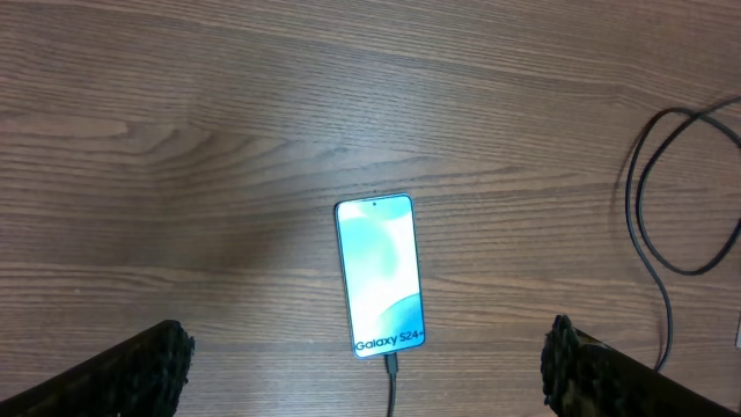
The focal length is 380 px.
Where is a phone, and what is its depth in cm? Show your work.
Location: (374, 219)
Endpoints: (372, 198), (391, 351)
Span in the image = sqrt((391 - 372)^2 + (351 - 198)^2) = 154 px
True span: about 15.7 cm
Depth = focal length * true span / span in the image = 380 * 15.7 / 154 = 38.7 cm
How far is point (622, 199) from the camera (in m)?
0.431
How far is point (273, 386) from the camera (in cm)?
37.0
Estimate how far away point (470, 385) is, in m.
0.417
